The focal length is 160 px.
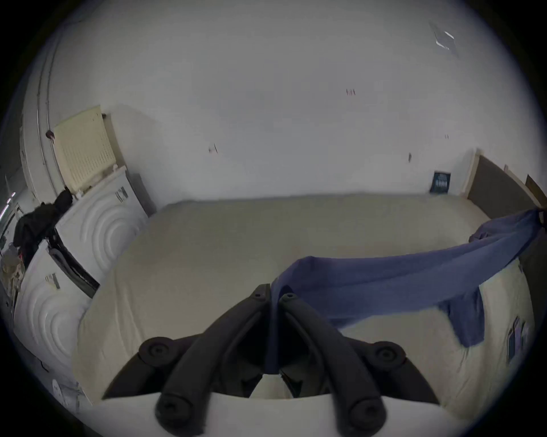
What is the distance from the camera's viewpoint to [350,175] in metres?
0.693

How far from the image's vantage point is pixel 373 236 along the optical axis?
1.528 ft

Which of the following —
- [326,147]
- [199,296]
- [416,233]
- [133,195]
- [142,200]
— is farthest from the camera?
[142,200]

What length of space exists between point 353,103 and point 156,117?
37.39 inches

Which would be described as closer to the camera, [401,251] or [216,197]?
[401,251]

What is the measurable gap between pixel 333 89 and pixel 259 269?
2.338 ft

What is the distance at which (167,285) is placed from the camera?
405 mm

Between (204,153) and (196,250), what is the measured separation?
480 millimetres

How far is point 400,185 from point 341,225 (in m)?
0.494

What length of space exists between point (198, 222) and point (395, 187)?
38.53 inches

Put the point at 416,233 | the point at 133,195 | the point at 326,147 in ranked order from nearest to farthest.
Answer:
the point at 416,233
the point at 326,147
the point at 133,195

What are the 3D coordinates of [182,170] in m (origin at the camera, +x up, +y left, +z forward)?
(0.269, 0.508, 0.779)

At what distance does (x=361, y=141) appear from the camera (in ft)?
1.935

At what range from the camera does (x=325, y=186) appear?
746 mm

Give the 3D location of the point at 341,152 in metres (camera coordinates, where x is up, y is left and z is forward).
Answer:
(0.296, -0.298, 0.635)

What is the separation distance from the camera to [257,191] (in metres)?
0.806

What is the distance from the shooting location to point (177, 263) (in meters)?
0.477

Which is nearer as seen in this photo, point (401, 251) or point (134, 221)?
point (401, 251)

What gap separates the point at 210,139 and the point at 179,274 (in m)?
0.594

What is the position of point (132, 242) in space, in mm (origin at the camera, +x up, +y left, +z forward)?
(-117, 708, 600)

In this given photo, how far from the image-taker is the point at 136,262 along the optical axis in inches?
19.37

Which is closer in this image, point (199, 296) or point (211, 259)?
point (199, 296)

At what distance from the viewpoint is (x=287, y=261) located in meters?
0.445
